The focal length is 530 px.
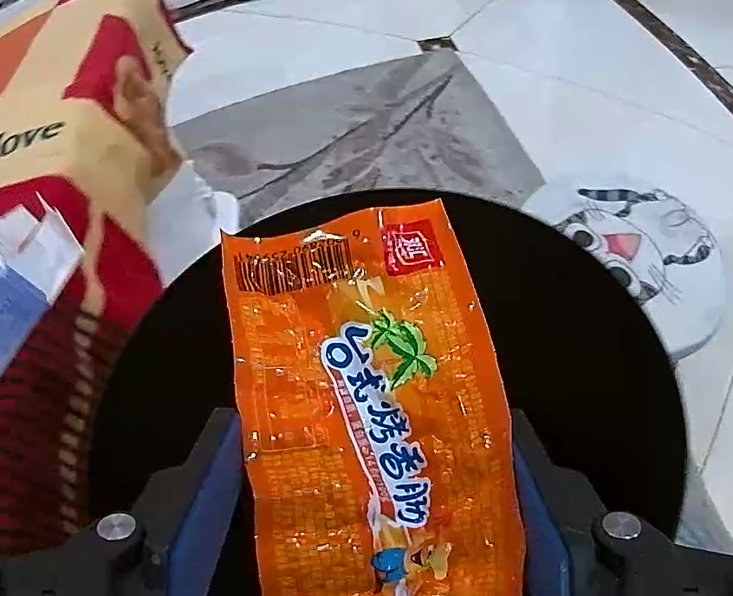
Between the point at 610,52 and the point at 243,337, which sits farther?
the point at 610,52

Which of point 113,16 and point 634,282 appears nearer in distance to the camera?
point 113,16

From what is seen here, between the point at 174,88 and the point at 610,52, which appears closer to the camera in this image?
the point at 610,52

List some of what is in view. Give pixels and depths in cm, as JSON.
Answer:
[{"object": "orange plastic snack wrapper", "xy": [374, 452], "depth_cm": 12.2}, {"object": "white tile floor", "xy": [530, 19], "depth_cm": 117.9}]

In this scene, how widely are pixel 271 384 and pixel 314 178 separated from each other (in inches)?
32.86

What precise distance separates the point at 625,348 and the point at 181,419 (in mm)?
178

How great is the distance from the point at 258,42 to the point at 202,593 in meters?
1.443

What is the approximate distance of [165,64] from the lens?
18.36 inches

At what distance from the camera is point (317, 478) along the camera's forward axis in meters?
0.119

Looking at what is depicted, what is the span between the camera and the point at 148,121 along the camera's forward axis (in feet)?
1.190

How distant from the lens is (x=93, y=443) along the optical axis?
0.165 meters

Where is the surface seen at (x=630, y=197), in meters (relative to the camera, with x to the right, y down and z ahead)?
(0.329, -0.124, 0.602)

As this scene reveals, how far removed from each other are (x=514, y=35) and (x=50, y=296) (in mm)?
1277

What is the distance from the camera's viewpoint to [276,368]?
13.1 cm

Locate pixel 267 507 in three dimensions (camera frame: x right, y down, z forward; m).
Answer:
(-0.022, 0.048, 0.114)

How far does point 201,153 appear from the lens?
1.034 m

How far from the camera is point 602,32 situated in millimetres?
1115

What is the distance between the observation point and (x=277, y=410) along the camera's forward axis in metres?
0.126
